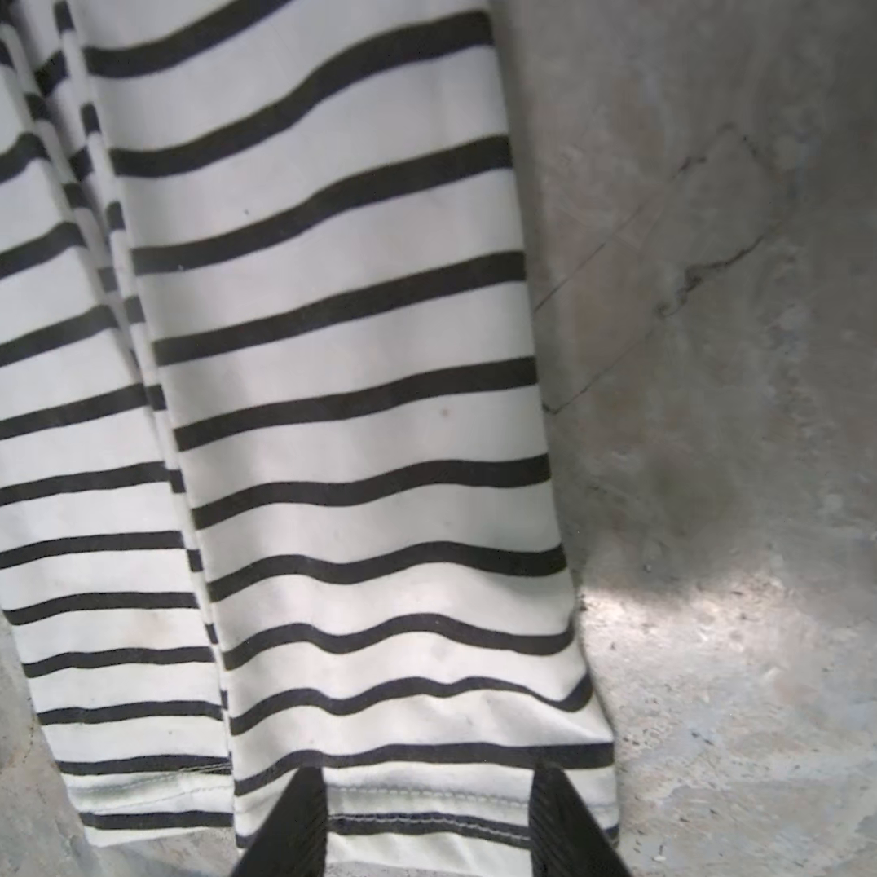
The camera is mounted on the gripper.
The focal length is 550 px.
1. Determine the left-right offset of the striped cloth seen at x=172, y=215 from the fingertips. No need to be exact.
6 centimeters left.
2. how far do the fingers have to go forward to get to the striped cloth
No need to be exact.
8 centimeters.
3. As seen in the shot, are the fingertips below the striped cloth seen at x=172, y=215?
Yes.
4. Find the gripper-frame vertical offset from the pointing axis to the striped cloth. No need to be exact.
8 centimeters up.
